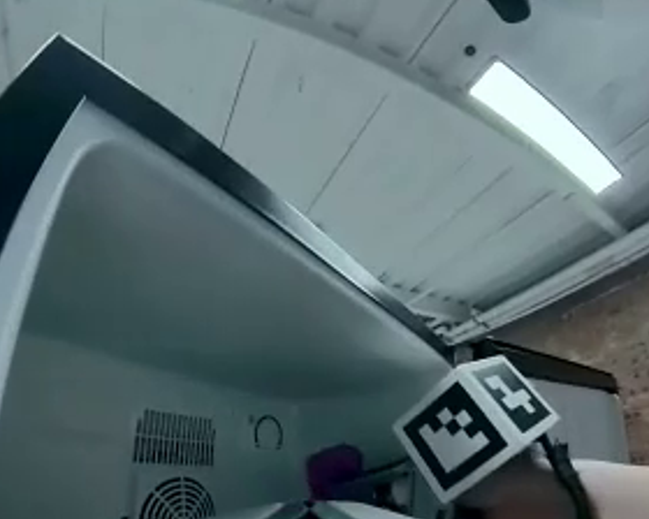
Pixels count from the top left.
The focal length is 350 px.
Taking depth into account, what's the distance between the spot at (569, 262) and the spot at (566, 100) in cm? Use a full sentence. The spot at (569, 262) and the spot at (566, 100) sit about 198 centimeters from each other.
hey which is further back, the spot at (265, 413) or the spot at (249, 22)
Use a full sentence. Looking at the spot at (265, 413) and the spot at (249, 22), the one further back is the spot at (249, 22).
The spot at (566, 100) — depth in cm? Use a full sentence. Relative to the camera, the spot at (566, 100) sits at a depth of 180 centimeters.
